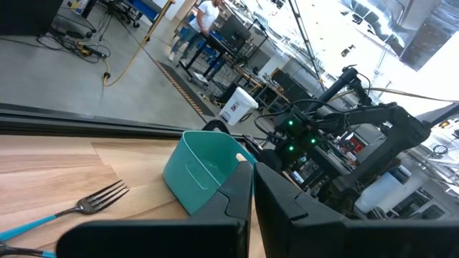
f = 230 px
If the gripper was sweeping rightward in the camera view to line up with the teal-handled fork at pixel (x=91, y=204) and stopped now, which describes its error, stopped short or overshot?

overshot

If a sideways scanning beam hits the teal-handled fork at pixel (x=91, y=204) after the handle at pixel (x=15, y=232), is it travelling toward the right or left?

right

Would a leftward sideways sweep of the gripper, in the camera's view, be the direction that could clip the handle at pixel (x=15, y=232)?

yes

